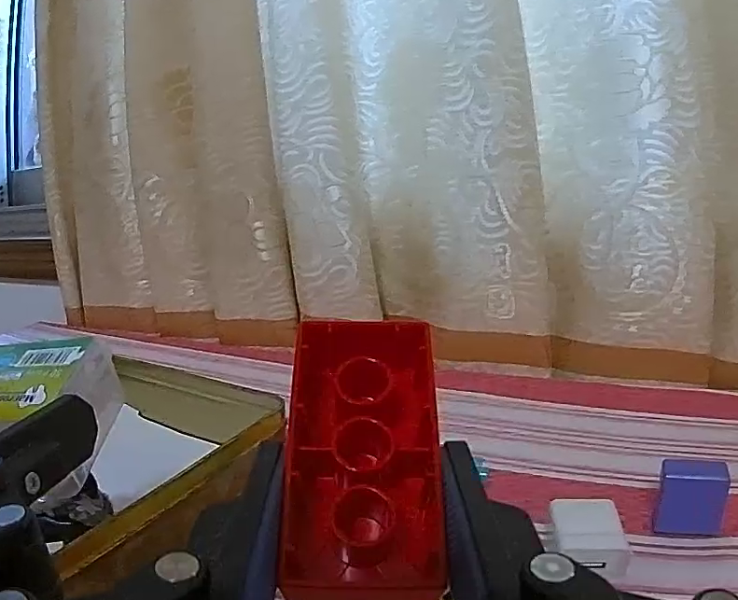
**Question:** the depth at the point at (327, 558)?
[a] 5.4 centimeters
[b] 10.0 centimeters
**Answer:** b

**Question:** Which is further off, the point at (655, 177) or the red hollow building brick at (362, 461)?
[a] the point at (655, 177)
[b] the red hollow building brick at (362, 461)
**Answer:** a

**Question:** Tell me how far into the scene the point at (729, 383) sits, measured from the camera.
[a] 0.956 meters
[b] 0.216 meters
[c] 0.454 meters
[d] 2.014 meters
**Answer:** c

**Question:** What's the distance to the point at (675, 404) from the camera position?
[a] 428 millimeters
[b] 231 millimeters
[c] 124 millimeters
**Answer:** a

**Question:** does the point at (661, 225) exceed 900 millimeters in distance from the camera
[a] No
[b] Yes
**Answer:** a

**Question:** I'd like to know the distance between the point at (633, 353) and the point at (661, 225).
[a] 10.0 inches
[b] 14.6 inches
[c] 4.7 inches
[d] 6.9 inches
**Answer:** c

